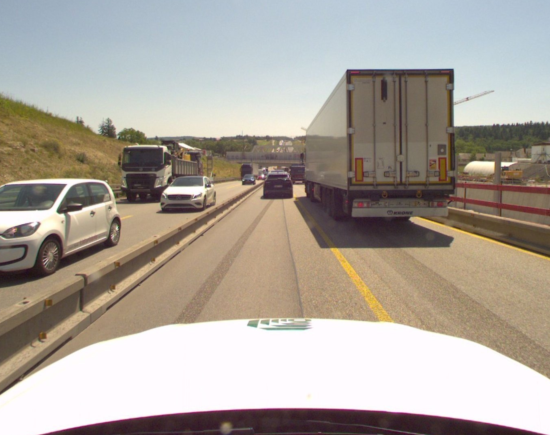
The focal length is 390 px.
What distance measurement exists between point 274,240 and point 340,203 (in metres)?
3.53

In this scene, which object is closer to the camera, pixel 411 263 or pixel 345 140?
pixel 411 263

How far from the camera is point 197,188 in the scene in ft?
54.3

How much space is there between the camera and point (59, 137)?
35.7 metres

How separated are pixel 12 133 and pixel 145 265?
29.2 metres

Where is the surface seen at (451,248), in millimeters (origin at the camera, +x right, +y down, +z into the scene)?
(3485, 569, 7865)

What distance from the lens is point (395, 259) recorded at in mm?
6935

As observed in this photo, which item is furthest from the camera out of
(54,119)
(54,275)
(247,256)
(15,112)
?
(54,119)

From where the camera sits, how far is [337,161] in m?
11.0

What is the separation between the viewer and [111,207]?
26.8 feet

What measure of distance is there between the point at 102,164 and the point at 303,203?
25.5 m

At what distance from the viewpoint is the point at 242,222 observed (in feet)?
39.7

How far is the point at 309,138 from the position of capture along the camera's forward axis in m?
20.2

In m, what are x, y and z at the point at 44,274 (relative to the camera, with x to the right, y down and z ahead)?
(-3.50, 0.84, 6.14)

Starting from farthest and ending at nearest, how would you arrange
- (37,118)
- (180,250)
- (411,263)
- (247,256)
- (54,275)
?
(37,118), (180,250), (247,256), (411,263), (54,275)

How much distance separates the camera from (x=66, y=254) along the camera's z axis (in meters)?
6.46

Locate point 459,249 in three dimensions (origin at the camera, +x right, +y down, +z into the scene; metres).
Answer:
(3.54, 0.58, 7.66)

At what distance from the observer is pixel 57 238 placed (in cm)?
635

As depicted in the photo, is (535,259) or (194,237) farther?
(194,237)

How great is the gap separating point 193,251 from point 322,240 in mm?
2885

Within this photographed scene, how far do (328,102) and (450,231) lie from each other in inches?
216

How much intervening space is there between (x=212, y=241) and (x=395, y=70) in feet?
18.6

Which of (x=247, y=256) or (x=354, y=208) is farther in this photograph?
(x=354, y=208)
